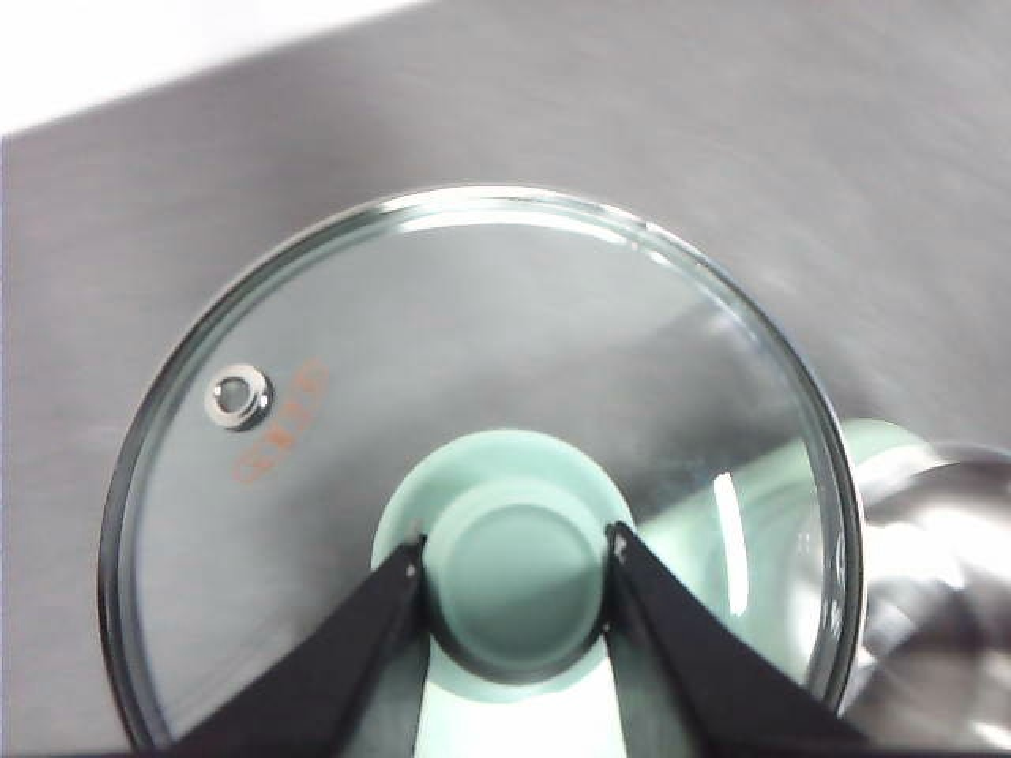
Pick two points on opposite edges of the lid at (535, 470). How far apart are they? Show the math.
Real size ≈ 14.8 cm
Edges: (116, 470), (847, 470)
Apparent size = 847 - 116 = 731 px
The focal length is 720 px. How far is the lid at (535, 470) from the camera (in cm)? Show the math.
Depth = focal length · real size / apparent size = 720 · 14.8 / 731 = 14.6 cm
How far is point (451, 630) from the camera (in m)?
0.103
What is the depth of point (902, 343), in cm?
45.2
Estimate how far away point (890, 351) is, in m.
0.450
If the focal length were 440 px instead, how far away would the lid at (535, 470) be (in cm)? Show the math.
Depth = focal length · real size / apparent size = 440 · 14.8 / 731 = 8.9 cm
